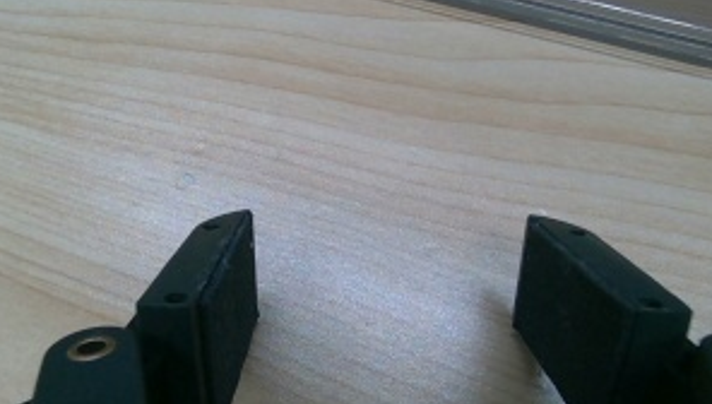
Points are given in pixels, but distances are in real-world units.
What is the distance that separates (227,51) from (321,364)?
0.095 m

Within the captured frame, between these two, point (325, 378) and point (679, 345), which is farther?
point (325, 378)

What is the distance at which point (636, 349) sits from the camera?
68 mm

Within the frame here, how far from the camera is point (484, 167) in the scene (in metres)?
0.137

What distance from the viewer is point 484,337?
112 millimetres

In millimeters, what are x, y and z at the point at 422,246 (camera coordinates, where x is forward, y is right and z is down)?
(124, 16, 11)

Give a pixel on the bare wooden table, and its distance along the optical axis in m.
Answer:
[80, 104], 0.140 m

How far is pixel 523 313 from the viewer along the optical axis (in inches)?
4.09

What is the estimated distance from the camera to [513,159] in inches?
5.48

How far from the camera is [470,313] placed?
11.5 cm

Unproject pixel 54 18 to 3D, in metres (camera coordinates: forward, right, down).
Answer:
(0.157, -0.090, -0.055)

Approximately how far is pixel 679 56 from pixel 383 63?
0.091m

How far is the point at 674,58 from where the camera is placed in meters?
0.163

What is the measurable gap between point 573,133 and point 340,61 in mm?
68

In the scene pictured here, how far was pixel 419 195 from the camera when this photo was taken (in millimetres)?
131

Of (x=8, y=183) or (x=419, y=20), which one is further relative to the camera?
(x=419, y=20)

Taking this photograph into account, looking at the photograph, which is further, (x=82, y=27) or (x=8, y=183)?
(x=82, y=27)

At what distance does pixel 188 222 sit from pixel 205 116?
33 millimetres
